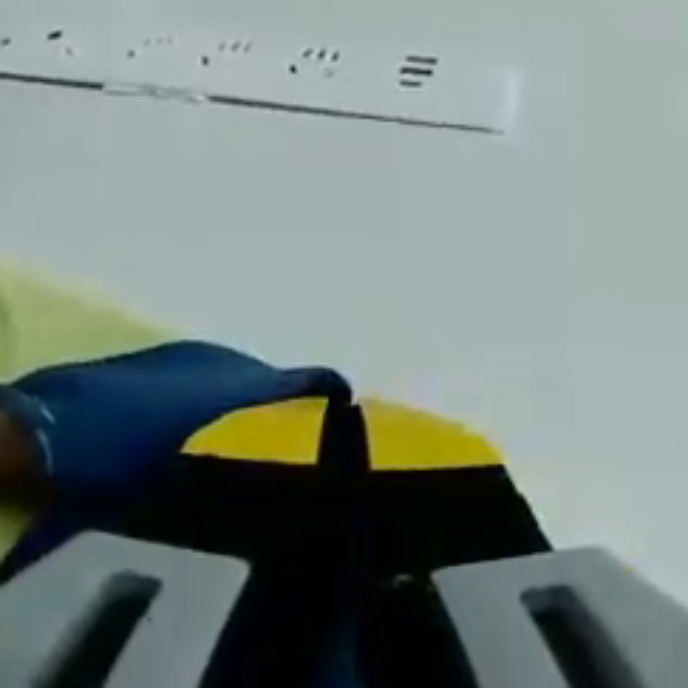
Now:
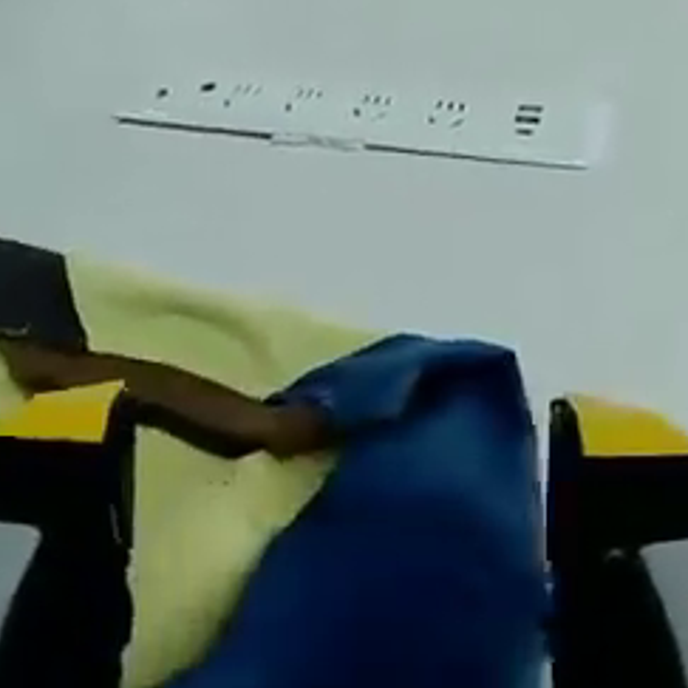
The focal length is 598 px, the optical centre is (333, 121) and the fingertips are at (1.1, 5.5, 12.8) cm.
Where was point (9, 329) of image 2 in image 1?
out of view
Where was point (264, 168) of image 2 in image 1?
[109, 120]
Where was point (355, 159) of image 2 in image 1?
[215, 113]
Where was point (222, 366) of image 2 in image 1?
out of view
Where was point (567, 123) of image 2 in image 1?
[471, 81]
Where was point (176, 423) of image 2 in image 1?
out of view
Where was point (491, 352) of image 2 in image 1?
[297, 372]
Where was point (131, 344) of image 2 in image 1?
out of view
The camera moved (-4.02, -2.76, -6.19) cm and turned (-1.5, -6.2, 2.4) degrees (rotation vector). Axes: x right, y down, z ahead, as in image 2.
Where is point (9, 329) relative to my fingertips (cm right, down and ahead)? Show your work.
Match in image 1: out of view, so can't triangulate
Depth by eye ≈ 21.3 cm
Right of the camera ≈ -13.5 cm
Down from the camera ≈ 8.7 cm
From the fingertips = (right, down, depth) − fingertips = (-13.5, 8.7, 21.3) − (1.1, 5.5, 12.8) = (-14.6, 3.2, 8.5) cm
Would closing now pinch that exact spot? no
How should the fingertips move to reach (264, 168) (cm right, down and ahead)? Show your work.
Match in image 1: (109, 120)
Lens distortion: too large to triangulate
Depth by eye ≈ 30.9 cm
Right of the camera = (x − centre x) × depth / focal length = (264 − 333) × 30.9 / 598 = -3.6 cm
Down from the camera = (y − centre y) × depth / focal length = (168 − 121) × 30.9 / 598 = 2.4 cm
From the fingertips = (right, down, depth) − fingertips = (-3.6, 2.4, 30.9) − (1.1, 5.5, 12.8) = (-4.7, -3.1, 18.1) cm
Would closing now pinch that exact spot? no
